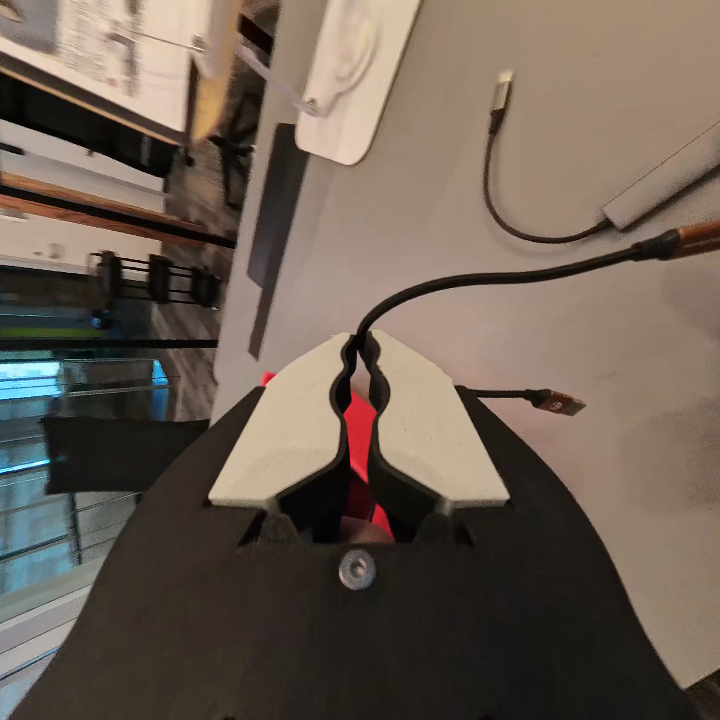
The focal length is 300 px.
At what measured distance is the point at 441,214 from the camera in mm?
295

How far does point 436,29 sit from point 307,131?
7.98 inches

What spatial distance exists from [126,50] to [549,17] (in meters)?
0.346

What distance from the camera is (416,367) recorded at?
0.337 ft

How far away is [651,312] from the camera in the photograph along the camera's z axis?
0.194m

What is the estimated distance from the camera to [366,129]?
1.157ft

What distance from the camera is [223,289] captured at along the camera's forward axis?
7.675 ft

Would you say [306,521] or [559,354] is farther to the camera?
[559,354]

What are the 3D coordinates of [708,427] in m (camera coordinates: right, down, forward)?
(0.206, 0.040, 0.179)

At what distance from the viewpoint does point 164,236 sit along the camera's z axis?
91.01 inches

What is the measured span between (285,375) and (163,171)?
2.111 meters

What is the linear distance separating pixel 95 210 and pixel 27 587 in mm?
4512

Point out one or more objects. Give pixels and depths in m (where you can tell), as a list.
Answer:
- black braided cable [467, 282]
- grey table [448, 233]: 0.291 m
- copper-coloured plug [697, 239]: 0.099 m
- silver connector [502, 91]: 0.245 m
- grey hub [662, 183]: 0.186 m

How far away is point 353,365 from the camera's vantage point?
0.124m

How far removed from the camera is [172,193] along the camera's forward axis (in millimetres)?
3141

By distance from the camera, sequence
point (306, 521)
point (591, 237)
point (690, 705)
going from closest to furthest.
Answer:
point (690, 705) < point (306, 521) < point (591, 237)

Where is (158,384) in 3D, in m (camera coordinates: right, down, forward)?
(-2.302, 0.281, 3.450)

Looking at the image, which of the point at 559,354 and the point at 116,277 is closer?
the point at 559,354
